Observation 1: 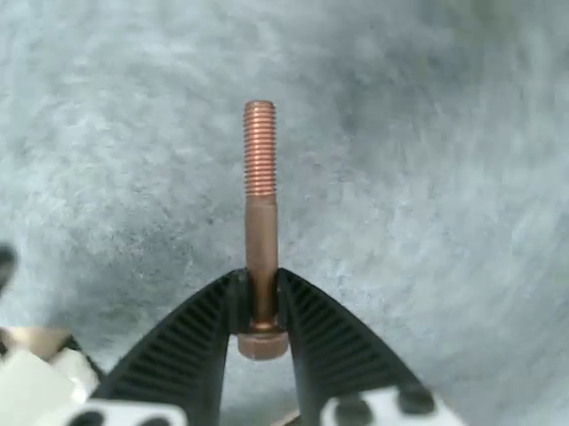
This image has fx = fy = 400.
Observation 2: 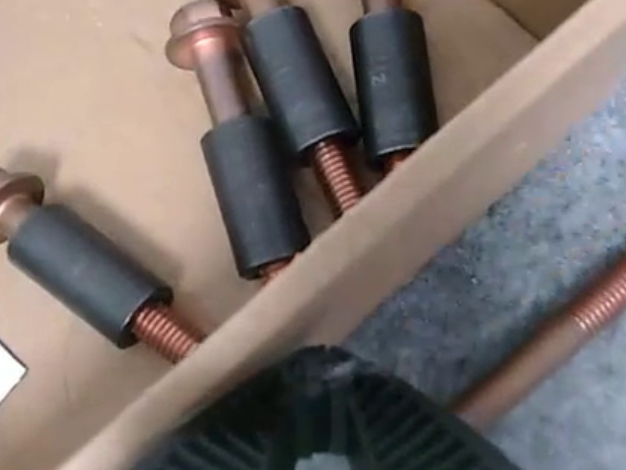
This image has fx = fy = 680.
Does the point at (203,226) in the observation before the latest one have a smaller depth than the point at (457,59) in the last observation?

nope

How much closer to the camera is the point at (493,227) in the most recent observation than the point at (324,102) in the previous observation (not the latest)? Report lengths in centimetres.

3.0 cm

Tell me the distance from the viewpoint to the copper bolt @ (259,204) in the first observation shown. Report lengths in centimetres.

12.2 cm

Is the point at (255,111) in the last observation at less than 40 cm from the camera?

yep

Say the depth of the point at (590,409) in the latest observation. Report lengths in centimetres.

15.1 cm

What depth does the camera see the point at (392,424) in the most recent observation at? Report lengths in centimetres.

10.6 cm

